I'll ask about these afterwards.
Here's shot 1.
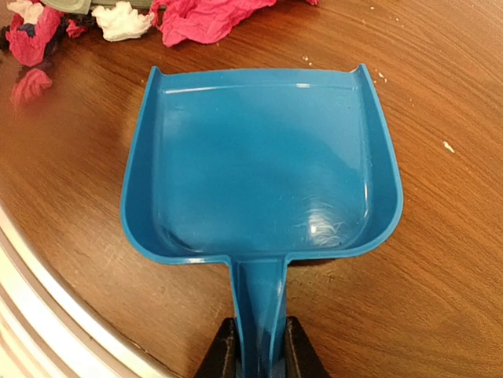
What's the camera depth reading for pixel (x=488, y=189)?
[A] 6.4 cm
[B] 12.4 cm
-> B
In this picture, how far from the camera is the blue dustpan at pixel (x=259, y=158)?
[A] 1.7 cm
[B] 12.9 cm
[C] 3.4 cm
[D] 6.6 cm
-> B
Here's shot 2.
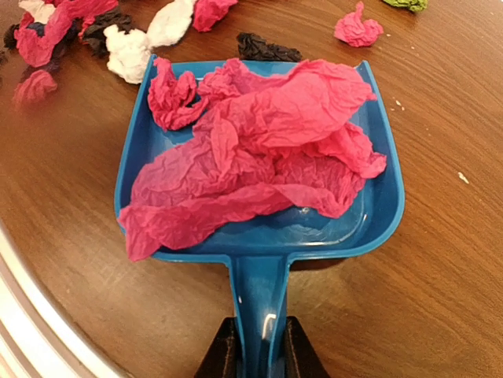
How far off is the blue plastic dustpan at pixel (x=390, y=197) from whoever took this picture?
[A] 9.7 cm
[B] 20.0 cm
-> A
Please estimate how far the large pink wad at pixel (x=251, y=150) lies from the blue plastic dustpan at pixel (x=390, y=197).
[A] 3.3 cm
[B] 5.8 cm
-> B
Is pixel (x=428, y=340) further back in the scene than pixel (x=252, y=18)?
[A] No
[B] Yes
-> A
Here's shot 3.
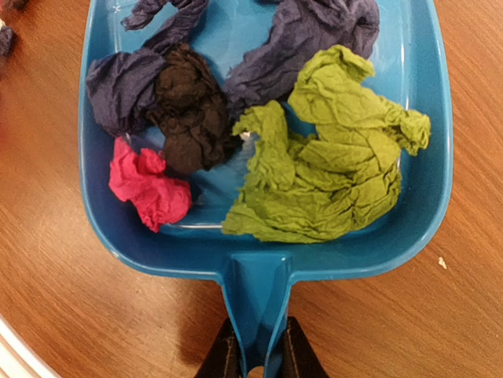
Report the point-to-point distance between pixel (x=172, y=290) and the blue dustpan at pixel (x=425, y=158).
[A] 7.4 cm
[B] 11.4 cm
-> B
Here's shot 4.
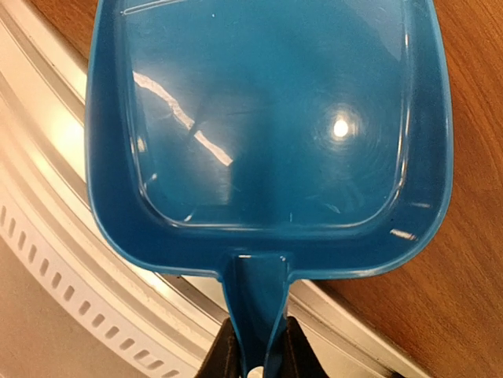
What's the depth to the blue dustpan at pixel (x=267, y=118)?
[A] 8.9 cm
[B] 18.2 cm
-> A
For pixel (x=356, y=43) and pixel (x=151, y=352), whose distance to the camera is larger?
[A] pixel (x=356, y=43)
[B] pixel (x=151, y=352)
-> B
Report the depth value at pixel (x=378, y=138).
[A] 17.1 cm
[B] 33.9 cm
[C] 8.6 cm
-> C
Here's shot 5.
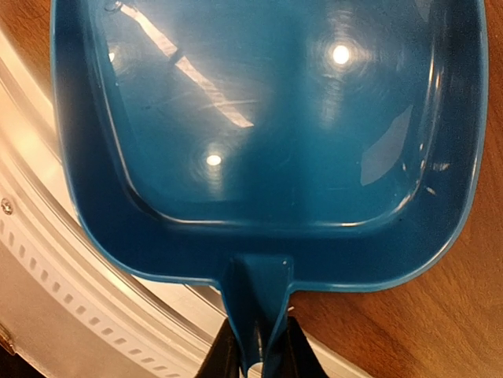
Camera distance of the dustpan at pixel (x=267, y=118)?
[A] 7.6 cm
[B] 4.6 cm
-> A
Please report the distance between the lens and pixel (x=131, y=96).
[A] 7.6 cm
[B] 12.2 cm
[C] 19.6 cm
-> A
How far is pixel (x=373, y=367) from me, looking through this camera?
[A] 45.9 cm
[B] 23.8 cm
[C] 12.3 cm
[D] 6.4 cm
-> C
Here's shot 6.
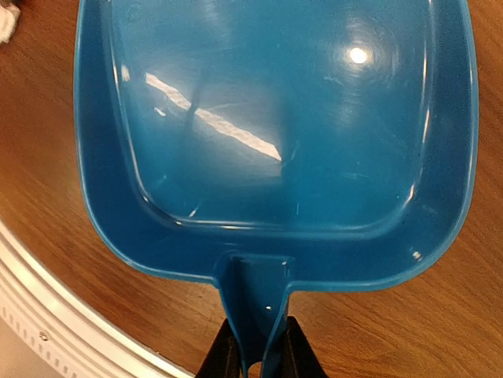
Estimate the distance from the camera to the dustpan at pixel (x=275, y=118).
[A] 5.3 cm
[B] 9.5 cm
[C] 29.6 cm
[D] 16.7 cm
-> B
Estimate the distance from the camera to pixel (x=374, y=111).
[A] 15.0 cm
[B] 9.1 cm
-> B
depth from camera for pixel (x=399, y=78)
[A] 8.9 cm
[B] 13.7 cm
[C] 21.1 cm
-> A
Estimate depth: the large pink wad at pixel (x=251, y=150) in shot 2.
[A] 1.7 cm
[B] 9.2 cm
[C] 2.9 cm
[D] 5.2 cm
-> B
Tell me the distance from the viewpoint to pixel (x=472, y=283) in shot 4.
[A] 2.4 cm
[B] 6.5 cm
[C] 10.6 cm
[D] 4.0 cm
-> C
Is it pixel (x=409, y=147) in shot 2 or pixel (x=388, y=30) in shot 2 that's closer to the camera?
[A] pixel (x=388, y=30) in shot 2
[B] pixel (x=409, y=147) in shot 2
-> B
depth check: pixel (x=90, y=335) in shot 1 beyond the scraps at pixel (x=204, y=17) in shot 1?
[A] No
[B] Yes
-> A
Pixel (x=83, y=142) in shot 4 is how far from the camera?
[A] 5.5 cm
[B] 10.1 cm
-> B
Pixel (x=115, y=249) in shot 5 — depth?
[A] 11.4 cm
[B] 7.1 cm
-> B
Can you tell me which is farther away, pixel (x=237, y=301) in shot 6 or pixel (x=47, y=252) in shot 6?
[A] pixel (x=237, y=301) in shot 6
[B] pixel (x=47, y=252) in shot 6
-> B
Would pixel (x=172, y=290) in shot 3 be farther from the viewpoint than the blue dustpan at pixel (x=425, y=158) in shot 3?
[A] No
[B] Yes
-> B
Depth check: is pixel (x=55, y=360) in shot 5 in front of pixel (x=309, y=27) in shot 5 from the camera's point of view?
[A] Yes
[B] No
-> B
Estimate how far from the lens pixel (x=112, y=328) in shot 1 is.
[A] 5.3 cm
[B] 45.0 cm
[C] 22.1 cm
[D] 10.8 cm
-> D
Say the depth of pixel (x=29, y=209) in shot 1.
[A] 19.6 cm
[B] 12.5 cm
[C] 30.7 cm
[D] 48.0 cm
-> B
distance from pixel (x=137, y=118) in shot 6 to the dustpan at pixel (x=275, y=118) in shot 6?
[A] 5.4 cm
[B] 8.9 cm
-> A
